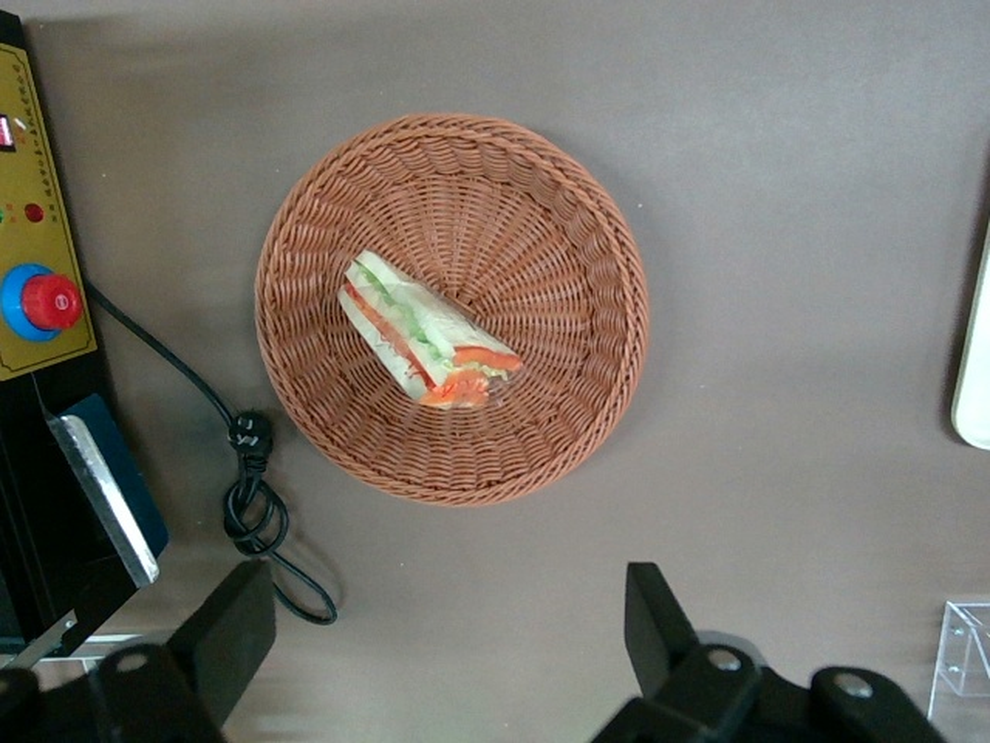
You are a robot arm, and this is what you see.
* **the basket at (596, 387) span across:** 29.1 centimetres
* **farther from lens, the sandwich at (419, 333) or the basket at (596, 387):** the basket
